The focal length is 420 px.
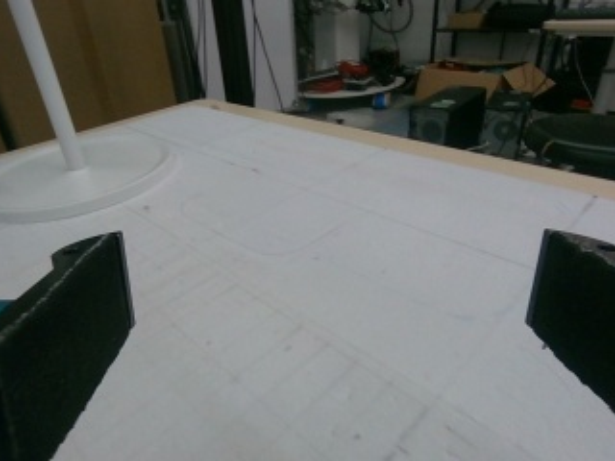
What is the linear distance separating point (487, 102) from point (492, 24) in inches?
53.65

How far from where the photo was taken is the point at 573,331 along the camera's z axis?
83mm

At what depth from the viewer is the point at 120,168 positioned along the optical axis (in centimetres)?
44.0

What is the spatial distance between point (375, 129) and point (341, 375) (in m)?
2.492

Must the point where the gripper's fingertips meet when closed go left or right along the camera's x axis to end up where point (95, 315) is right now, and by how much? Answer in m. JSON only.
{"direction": "left", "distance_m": 0.042}

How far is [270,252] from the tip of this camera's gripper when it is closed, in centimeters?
19.0

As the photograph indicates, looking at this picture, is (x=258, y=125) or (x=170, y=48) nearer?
(x=258, y=125)

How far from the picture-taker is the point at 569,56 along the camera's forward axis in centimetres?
236.4

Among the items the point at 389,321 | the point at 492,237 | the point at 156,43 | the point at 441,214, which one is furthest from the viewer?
the point at 156,43

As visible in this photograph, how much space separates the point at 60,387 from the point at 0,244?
1.131ft

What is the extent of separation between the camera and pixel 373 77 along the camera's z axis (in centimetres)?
297.5

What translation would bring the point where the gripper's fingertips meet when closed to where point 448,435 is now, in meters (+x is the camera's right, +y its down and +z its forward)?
(0.056, 0.078, 0.062)

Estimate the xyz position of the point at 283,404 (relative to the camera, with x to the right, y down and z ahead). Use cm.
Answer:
(-1.1, 8.0, 19.1)

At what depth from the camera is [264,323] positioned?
0.237 metres

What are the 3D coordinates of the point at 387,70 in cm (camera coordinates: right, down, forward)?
(57.7, -117.1, 307.4)

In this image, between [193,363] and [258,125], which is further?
[258,125]

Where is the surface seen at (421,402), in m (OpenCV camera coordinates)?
(0.051, 0.077, 0.189)

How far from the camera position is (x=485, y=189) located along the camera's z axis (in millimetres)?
369

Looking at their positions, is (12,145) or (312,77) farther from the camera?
(312,77)

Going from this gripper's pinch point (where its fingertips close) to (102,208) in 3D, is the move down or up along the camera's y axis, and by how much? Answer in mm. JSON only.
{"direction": "up", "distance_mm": 27}

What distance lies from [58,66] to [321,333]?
190.5 centimetres

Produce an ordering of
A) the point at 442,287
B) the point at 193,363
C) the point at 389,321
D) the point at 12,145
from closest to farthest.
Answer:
the point at 193,363
the point at 389,321
the point at 442,287
the point at 12,145

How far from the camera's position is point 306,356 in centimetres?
21.5

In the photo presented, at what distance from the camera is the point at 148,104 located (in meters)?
2.000

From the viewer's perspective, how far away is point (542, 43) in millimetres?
2674

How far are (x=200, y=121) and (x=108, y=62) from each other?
1.503 m

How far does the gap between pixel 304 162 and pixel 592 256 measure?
0.379 metres
